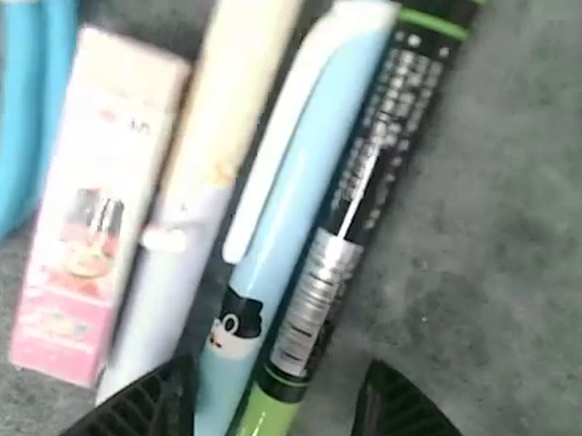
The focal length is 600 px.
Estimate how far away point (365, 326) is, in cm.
12.2
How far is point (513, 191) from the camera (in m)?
0.111
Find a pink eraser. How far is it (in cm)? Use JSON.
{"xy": [89, 264], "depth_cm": 10.1}
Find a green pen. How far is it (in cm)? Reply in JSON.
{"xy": [369, 178], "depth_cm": 10.5}
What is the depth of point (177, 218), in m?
0.103
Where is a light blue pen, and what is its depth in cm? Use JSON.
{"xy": [269, 264], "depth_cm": 11.1}
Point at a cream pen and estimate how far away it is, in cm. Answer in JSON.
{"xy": [209, 124], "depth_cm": 9.7}
